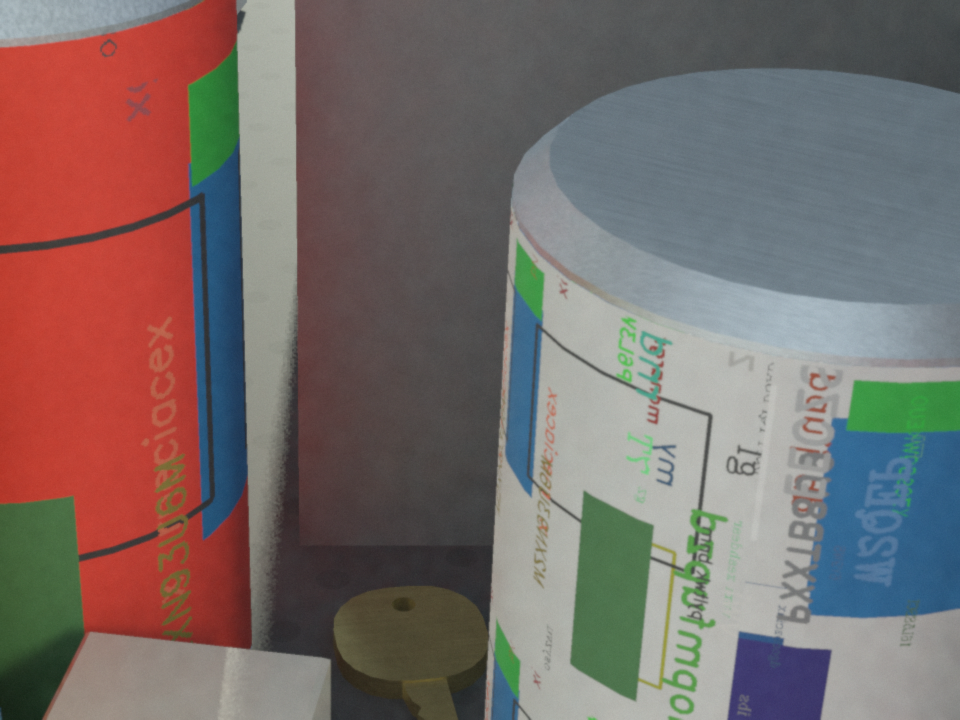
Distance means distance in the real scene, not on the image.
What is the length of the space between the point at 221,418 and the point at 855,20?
11.6 centimetres

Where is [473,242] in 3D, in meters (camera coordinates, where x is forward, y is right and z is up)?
(0.314, -0.001, 0.019)

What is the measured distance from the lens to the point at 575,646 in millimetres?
223

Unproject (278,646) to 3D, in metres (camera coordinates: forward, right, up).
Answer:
(0.316, -0.033, -0.047)

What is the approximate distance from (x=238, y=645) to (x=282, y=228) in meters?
0.17

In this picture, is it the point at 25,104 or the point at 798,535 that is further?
the point at 25,104

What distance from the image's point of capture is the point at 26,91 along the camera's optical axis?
228 mm

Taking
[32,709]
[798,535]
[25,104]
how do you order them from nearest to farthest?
[798,535], [25,104], [32,709]

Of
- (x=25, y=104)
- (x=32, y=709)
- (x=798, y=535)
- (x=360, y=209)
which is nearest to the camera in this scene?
(x=798, y=535)

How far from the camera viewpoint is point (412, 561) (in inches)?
13.32

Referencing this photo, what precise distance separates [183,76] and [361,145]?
0.07 metres

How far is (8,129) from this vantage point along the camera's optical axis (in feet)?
0.75

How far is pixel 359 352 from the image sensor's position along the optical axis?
323 millimetres

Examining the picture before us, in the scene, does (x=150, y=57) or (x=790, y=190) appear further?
(x=150, y=57)

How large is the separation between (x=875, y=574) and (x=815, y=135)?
0.185 ft

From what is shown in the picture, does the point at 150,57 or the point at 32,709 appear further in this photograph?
the point at 32,709

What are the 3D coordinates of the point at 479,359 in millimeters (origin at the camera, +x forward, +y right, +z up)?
(325, 0, 0)

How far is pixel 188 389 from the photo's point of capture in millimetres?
263

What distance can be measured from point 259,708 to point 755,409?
89 mm

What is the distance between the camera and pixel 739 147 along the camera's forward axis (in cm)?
22.5

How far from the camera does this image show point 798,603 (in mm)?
205

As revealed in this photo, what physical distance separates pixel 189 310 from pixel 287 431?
0.12 m

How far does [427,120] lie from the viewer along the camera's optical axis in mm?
303
